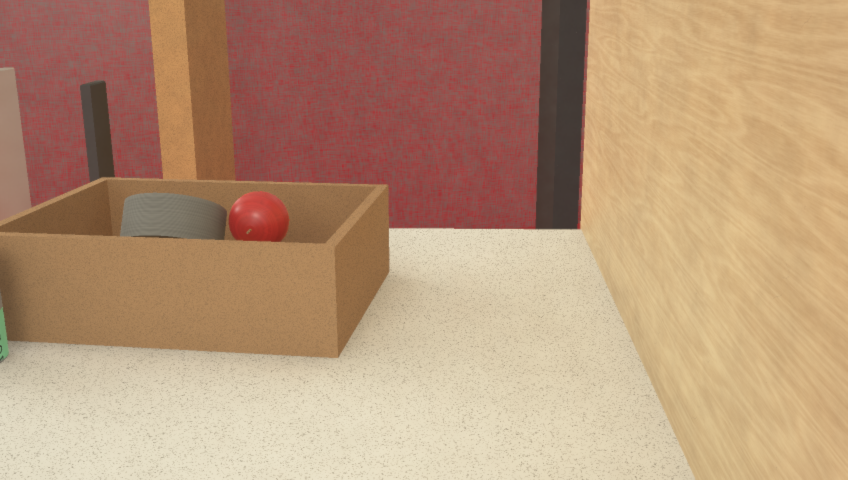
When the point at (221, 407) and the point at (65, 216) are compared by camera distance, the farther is the point at (65, 216).
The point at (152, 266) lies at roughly 96.1 cm from the camera.
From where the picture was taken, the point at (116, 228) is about 127.1 cm away.
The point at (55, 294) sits 98.6 cm from the camera.
